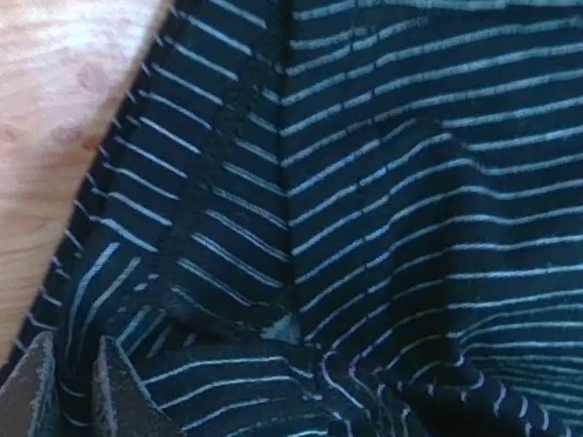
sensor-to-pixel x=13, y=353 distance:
16.1 cm
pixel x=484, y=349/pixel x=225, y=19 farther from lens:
pixel x=484, y=349
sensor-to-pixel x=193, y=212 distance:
16.5 cm
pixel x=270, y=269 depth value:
17.4 cm
